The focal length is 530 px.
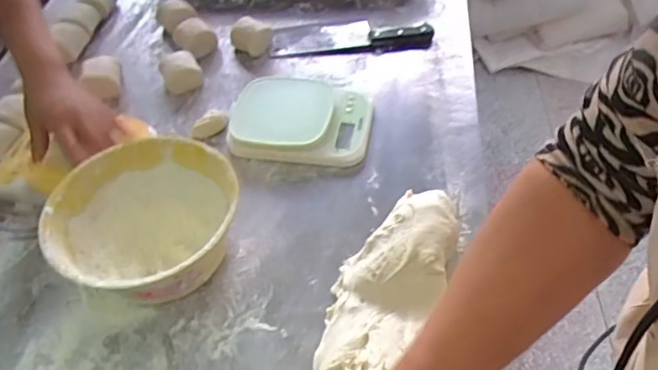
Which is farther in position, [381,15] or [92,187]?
[381,15]

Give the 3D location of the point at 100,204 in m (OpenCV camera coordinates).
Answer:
(-0.266, 0.023, 0.637)

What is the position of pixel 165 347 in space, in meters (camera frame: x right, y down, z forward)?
(-0.176, 0.176, 0.584)

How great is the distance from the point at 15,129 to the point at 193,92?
0.253 m

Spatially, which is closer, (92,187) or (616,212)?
(616,212)

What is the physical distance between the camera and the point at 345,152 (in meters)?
0.733

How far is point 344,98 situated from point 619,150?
53.4 centimetres

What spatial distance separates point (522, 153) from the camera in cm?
178.1

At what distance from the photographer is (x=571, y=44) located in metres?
1.982

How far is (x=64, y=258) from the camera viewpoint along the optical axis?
22.22 inches

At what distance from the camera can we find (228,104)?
0.861m

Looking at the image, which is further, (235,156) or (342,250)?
(235,156)

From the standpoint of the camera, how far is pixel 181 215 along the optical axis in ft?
2.138

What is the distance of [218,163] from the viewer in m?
0.650

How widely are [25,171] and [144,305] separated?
28.2cm

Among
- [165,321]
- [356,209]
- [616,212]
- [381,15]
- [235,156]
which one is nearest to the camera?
[616,212]

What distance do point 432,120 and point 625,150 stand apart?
1.632 feet

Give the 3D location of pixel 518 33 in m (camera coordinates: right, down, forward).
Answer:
(0.739, -0.592, 2.053)

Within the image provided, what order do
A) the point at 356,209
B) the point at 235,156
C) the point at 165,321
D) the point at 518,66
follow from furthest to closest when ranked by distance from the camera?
1. the point at 518,66
2. the point at 235,156
3. the point at 356,209
4. the point at 165,321

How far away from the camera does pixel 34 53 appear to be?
2.455 ft

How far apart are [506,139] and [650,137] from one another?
1.583m

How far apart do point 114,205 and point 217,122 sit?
0.210 m

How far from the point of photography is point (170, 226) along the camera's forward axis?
2.125 feet
